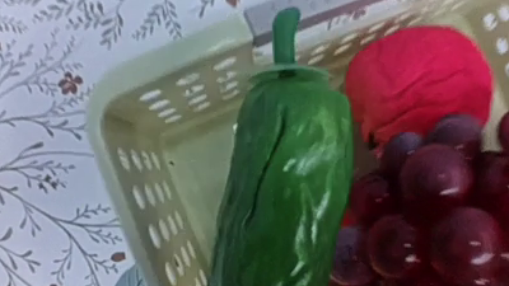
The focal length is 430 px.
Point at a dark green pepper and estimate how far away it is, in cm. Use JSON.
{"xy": [285, 197], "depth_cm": 8.2}
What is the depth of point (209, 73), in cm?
17.0
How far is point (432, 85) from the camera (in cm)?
17.9
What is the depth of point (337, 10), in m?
0.158
